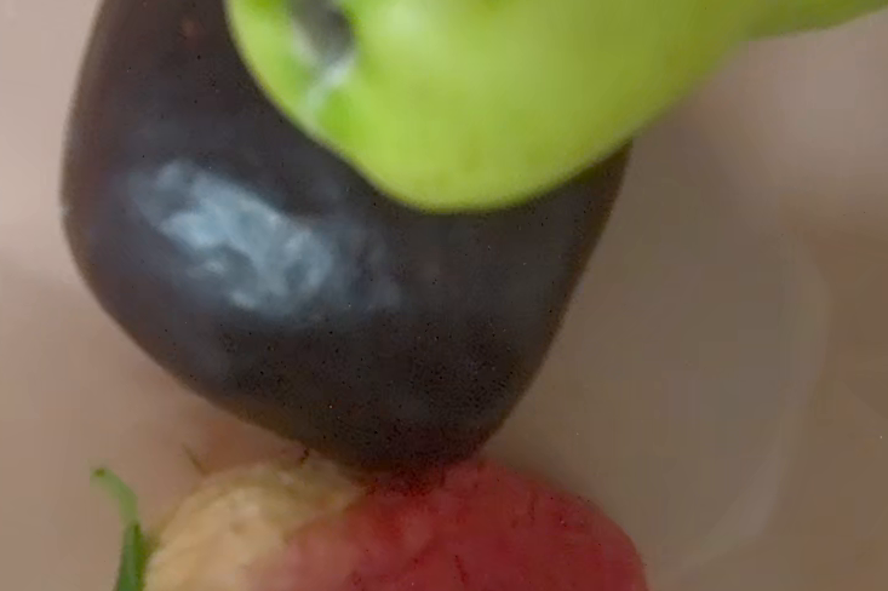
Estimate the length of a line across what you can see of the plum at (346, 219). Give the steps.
Actual size ~ 5.8 cm
Edge pixels: (92, 24), (540, 369)
Size in pixels = sqrt((540 - 92)**2 + (369 - 24)**2) = 565 px
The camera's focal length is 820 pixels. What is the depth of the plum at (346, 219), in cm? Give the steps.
Distance from the camera = focal length * actual size / size in pixels = 820 * 5.8 / 565 = 8.4 cm
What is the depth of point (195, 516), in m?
0.105
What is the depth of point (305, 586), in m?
0.098
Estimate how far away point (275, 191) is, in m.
0.076
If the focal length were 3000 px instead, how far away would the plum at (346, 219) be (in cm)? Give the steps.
Distance from the camera = focal length * actual size / size in pixels = 3000 * 5.8 / 565 = 30.8 cm
